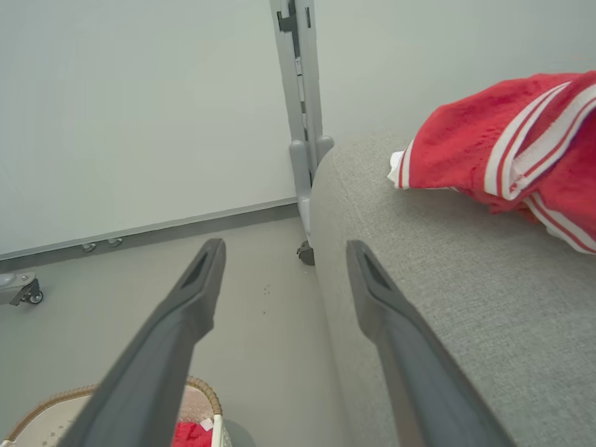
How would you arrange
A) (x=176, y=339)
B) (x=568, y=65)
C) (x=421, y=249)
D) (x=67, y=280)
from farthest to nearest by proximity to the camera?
(x=67, y=280)
(x=568, y=65)
(x=421, y=249)
(x=176, y=339)

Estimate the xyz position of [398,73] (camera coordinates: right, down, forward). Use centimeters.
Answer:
(21.9, -33.0, 68.2)

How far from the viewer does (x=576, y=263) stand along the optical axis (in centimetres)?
21.1

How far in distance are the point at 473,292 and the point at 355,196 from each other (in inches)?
6.61

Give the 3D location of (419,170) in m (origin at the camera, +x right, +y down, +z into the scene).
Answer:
(0.097, -0.042, 0.252)

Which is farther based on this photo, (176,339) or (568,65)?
(568,65)

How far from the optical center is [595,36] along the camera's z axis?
69.5 centimetres

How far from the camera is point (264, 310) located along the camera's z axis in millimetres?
640

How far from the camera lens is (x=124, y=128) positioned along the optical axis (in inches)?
25.82

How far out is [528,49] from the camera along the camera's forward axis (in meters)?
0.69

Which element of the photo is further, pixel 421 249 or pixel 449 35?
pixel 449 35

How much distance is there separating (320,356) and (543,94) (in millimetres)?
489

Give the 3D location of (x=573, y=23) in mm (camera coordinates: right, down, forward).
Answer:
(603, -437, 673)

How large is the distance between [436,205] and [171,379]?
277 millimetres

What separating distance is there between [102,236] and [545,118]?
3.094ft

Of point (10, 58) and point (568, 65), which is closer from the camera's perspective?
point (10, 58)

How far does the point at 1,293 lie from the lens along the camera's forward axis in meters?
0.73

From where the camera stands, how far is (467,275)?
0.753 ft

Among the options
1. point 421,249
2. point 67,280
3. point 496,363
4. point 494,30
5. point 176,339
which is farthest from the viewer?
point 67,280

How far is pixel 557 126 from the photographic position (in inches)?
7.54

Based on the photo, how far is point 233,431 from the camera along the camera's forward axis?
1.537 ft

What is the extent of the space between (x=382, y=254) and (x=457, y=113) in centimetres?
12.7

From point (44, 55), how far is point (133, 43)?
183 millimetres
